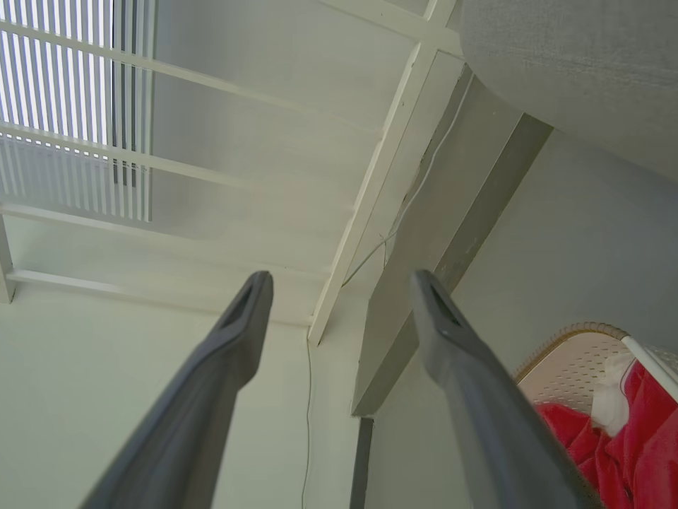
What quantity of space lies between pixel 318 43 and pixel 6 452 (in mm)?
1224

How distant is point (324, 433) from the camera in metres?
1.020

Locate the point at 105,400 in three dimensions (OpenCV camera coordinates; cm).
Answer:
(-59.4, 37.3, 85.1)

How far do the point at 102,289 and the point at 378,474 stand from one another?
90.1 cm

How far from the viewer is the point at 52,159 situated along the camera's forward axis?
765 mm

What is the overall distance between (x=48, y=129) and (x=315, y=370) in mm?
890

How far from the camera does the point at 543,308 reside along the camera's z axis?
555mm

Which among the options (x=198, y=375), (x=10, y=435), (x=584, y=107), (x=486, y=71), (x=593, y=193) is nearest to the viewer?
(x=198, y=375)

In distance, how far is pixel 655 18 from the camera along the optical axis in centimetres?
15.3

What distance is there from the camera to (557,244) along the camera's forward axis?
55.3 centimetres

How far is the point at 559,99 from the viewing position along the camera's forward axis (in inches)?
9.85

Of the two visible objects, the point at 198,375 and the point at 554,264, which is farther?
the point at 554,264

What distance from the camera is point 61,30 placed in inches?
23.64

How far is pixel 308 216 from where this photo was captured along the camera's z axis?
1.051 meters

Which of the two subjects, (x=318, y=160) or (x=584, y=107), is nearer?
(x=584, y=107)

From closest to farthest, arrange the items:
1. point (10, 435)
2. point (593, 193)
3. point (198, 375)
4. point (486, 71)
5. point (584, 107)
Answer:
point (198, 375)
point (584, 107)
point (486, 71)
point (593, 193)
point (10, 435)

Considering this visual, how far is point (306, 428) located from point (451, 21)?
1.059 m

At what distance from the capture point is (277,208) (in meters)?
1.020

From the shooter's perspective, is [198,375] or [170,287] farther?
[170,287]

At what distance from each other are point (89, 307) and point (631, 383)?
1094 mm

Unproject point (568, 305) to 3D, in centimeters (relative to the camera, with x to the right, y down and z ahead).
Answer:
(34.0, 7.6, 51.5)

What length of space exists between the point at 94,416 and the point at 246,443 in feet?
1.295

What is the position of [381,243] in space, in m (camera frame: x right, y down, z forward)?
(0.133, -0.033, 1.066)
